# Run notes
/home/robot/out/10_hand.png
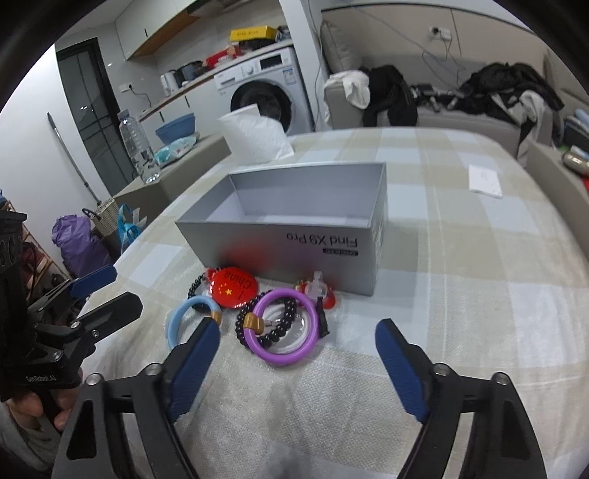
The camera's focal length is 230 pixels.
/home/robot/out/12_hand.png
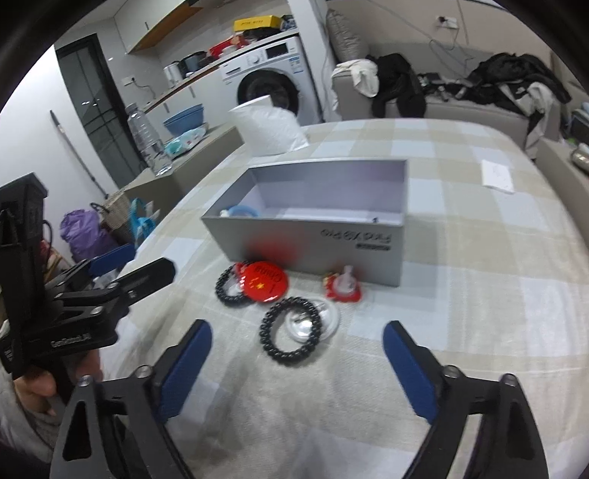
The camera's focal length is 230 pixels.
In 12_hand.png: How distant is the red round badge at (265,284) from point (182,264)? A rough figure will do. 144mm
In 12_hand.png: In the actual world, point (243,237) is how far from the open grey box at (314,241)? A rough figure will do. Looks like 72mm.
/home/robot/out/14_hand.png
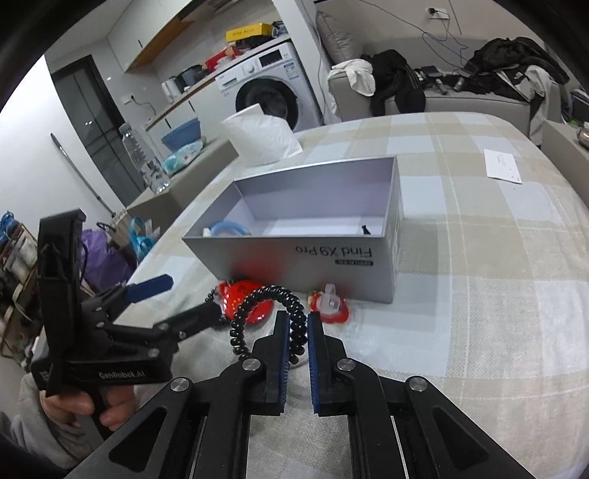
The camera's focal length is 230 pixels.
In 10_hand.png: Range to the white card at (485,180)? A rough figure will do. Estimated at 238mm.
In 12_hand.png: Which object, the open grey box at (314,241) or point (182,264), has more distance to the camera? I'd go with point (182,264).
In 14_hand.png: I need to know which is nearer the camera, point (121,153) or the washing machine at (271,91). The washing machine at (271,91) is in front.
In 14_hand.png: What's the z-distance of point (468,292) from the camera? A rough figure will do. Maybe 127mm.
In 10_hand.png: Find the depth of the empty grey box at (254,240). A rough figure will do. Looks like 175mm.
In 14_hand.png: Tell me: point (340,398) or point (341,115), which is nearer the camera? Point (340,398), by the look of it.
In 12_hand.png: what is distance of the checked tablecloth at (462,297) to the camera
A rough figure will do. Close to 143mm.
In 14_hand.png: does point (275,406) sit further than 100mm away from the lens no
